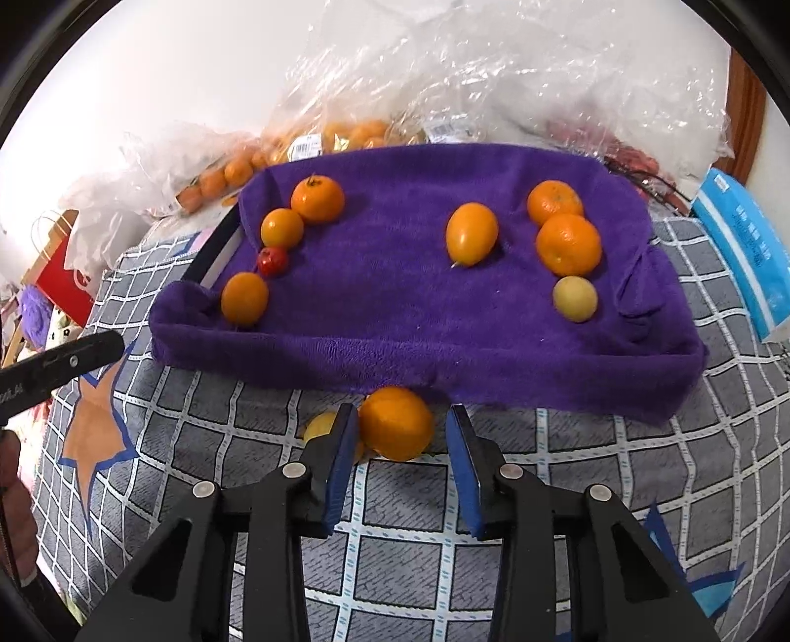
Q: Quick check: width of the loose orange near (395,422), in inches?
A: Approximately 1.3 in.
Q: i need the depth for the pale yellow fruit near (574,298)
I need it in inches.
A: Approximately 5.4 in.
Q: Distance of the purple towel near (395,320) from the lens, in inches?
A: Approximately 6.7 in.
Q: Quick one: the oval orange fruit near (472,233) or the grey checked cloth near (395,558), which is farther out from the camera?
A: The oval orange fruit.
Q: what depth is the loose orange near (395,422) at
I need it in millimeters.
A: Approximately 117 mm.
